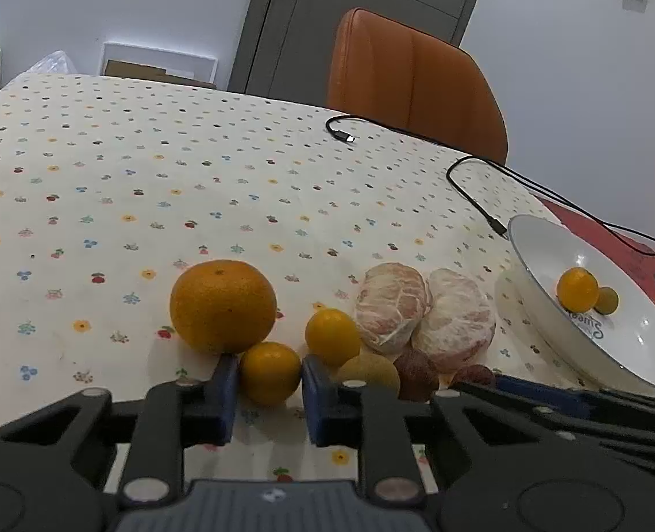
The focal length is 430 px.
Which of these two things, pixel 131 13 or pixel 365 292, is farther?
pixel 131 13

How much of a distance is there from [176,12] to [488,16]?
1255mm

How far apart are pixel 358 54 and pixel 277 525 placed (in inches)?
25.36

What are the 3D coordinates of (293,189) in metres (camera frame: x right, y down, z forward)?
(-0.025, -0.058, 0.325)

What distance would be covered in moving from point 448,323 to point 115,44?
1672mm

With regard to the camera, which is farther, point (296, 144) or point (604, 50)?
point (604, 50)

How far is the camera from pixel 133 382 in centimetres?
15.0

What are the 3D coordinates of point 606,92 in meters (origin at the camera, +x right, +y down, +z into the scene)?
(0.812, -0.480, 0.953)

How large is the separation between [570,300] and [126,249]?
1.073 ft

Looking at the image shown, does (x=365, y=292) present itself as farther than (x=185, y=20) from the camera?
No

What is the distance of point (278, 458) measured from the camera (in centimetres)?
14.8

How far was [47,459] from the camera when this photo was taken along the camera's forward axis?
0.056 meters

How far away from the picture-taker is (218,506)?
0.054 m

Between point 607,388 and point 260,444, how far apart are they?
247 millimetres

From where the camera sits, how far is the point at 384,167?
433 mm

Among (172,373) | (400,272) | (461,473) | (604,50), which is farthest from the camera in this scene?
(604,50)

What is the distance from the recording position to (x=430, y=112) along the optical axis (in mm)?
768

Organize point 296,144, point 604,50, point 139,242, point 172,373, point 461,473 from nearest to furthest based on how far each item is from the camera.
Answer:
point 461,473, point 172,373, point 139,242, point 296,144, point 604,50

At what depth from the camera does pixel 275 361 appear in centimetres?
14.7

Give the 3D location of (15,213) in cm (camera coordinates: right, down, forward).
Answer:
(-17.6, -3.0, 19.5)

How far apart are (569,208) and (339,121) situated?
1.445 ft

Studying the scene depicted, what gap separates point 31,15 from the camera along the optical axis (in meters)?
1.169

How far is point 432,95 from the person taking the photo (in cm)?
75.8
